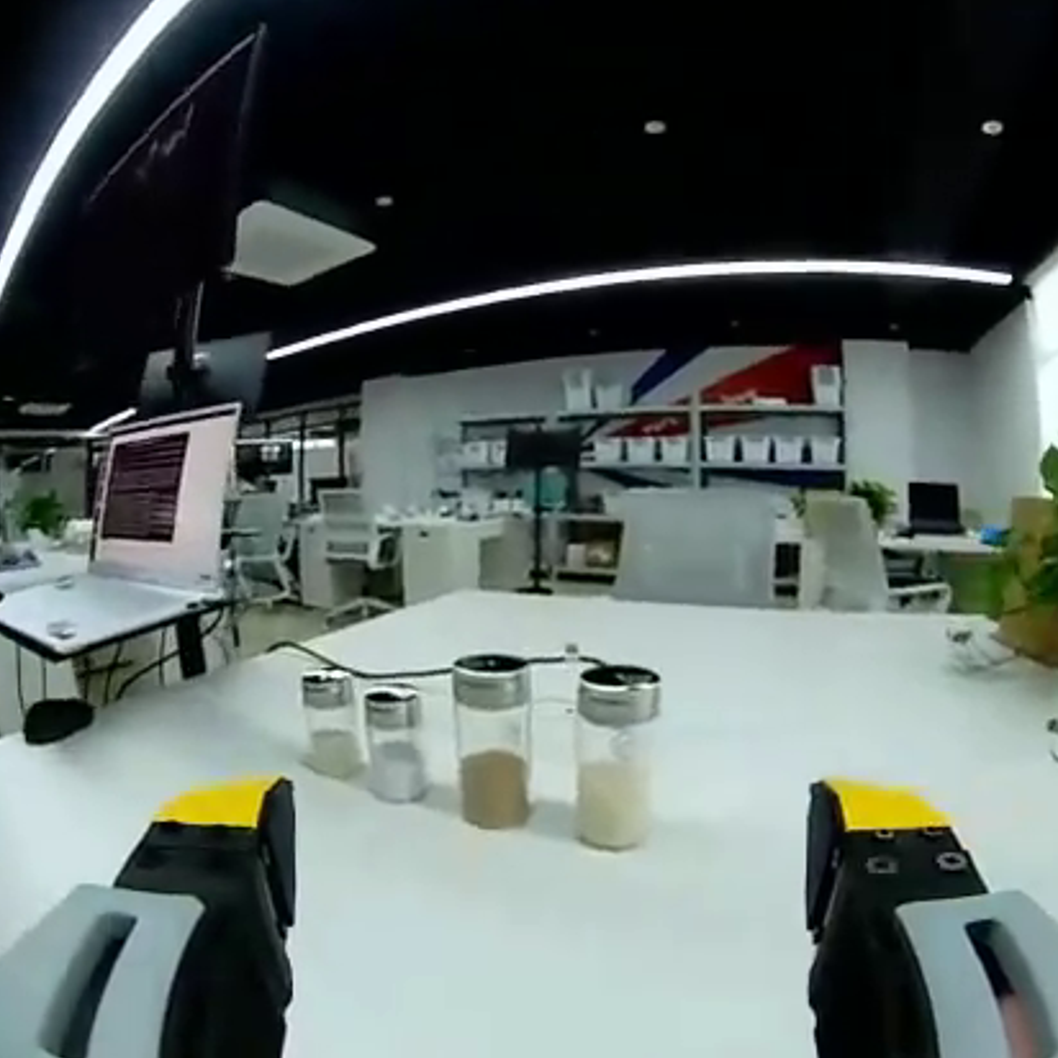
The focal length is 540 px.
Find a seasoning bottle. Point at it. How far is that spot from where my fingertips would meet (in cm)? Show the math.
Where the fingertips would meet: pixel (599, 764), depth ≈ 12.8 cm
Seasoning bottle: pixel (489, 684), depth ≈ 35.0 cm
Forward = object depth - fingertip depth = 35.0 - 12.8 = 22.2 cm
Right of the fingertips ≈ -5.5 cm
Down from the fingertips ≈ 3.8 cm
Straight-line distance = √(forward² + right² + down²) = √(22.2² + (-5.5)² + 3.8²) = 23.2 cm
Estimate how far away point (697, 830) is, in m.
0.347
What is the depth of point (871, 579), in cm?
173.4
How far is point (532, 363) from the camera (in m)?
5.241
